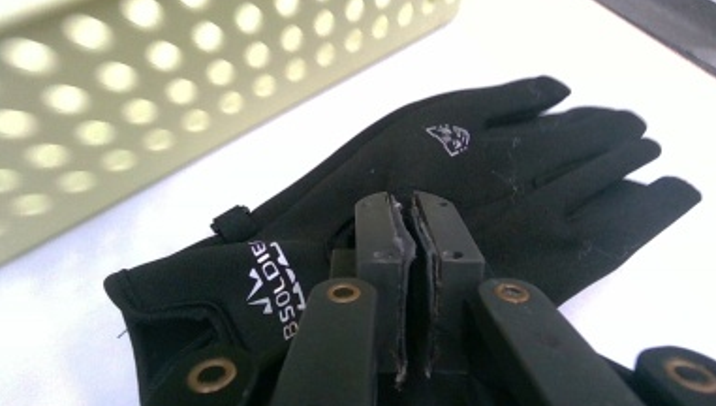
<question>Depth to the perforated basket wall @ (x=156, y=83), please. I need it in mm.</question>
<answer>Around 139 mm</answer>
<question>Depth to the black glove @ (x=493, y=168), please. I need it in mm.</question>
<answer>Around 167 mm</answer>
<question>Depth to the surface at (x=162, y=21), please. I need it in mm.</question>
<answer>Around 123 mm</answer>
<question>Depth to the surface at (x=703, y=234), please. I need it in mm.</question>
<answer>Around 158 mm</answer>
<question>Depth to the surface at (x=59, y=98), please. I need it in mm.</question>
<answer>Around 122 mm</answer>
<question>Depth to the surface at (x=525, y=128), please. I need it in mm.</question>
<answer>Around 178 mm</answer>
